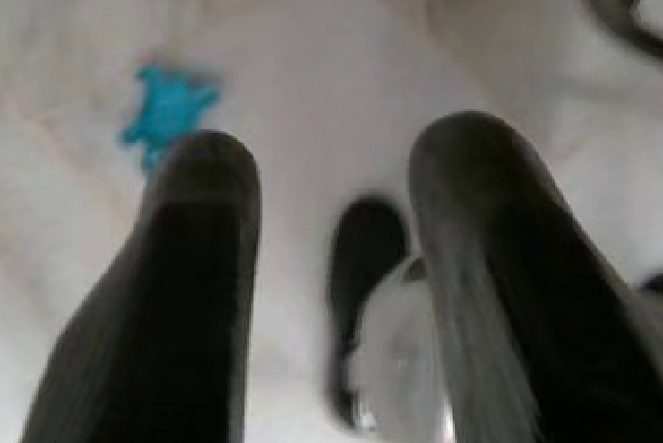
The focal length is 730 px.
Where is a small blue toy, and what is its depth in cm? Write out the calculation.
Location: (178, 97)
Edges: (122, 144), (191, 76)
Apparent span = √((191 − 122)² + (144 − 76)²) = 97 px
Real span ≈ 8.5 cm
Distance = focal length × real span ÷ apparent span = 730 × 8.5 ÷ 97 = 64.0 cm
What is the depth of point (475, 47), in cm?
65.1
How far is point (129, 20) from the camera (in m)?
0.643
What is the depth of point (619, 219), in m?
0.655
